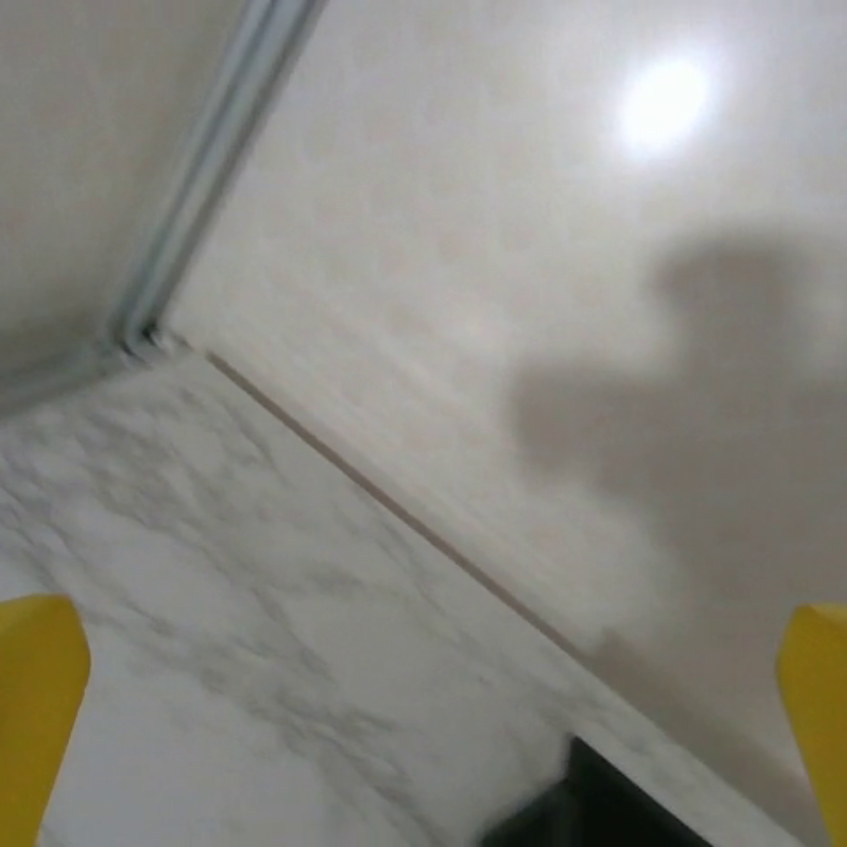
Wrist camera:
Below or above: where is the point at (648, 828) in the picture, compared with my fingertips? The point at (648, 828) appears below the fingertips in the picture.
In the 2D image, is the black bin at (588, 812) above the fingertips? No.
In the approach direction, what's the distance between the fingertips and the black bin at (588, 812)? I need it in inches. Along where the gripper points, the separation between its tips and the black bin at (588, 812) is 5.1 inches.
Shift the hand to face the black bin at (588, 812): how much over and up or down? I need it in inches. For a straight-on approach to the black bin at (588, 812), shift the end effector 3.0 inches to the right and 10.1 inches down.
